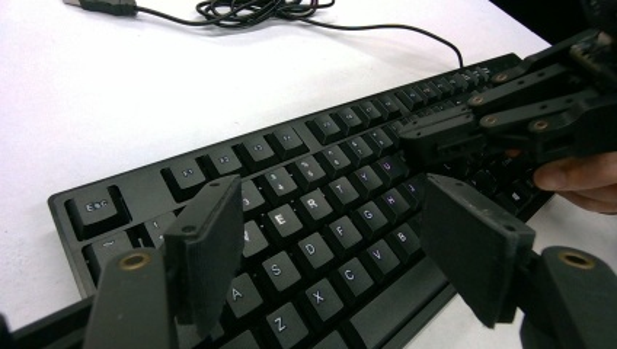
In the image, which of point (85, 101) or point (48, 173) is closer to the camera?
point (48, 173)

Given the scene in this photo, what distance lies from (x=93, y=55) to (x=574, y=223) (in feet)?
1.19

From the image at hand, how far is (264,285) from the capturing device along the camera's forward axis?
13.0cm

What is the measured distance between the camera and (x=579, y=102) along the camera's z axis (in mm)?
145

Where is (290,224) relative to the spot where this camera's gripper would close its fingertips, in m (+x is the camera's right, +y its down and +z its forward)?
(-0.018, 0.017, 0.033)

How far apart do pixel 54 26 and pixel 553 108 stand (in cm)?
29.6

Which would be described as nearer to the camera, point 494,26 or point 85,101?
point 85,101

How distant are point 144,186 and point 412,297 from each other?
131 mm

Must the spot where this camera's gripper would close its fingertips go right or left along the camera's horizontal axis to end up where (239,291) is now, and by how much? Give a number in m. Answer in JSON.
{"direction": "left", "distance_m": 0.037}

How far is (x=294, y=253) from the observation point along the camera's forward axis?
0.464 ft

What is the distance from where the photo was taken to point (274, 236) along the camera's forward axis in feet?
0.47

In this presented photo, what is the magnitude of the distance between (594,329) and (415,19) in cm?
40.3

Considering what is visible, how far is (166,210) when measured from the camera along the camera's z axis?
0.443 feet

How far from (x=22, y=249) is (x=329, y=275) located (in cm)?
12.7

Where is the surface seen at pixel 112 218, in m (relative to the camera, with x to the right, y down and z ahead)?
(-0.077, 0.018, 0.125)

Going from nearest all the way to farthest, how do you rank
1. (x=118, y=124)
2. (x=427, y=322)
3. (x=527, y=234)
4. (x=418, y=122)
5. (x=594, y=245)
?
(x=527, y=234) < (x=427, y=322) < (x=118, y=124) < (x=418, y=122) < (x=594, y=245)

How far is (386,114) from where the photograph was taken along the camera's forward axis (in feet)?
0.70

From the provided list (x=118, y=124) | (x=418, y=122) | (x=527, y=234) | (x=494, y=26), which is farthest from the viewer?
(x=494, y=26)

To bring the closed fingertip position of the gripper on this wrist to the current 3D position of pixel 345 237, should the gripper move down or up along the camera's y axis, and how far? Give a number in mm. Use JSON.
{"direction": "down", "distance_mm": 24}

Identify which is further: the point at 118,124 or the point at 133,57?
the point at 133,57

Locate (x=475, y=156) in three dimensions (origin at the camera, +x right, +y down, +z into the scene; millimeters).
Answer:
(113, -12, 212)

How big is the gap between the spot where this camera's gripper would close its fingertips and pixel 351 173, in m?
0.07

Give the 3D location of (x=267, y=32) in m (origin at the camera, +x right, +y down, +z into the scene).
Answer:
(-0.034, -0.121, 0.269)

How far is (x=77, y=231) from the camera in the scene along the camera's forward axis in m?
0.12

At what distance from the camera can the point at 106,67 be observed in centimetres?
19.6

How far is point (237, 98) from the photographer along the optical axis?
0.700ft
